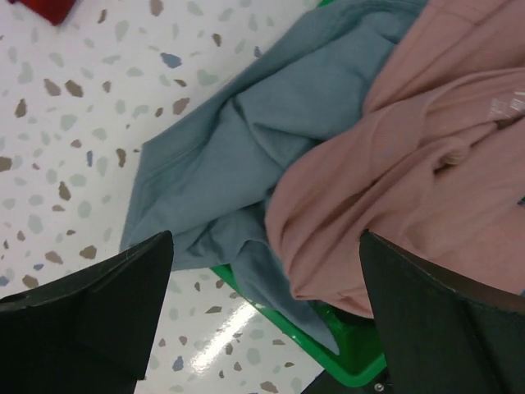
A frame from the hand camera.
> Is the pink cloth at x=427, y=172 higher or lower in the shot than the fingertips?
In the shot, the pink cloth at x=427, y=172 appears higher than the fingertips.
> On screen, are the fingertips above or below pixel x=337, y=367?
The fingertips appear above pixel x=337, y=367 in the camera image.
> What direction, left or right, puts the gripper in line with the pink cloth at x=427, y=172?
Looks like right.
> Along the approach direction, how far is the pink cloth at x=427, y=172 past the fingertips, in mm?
30 millimetres.
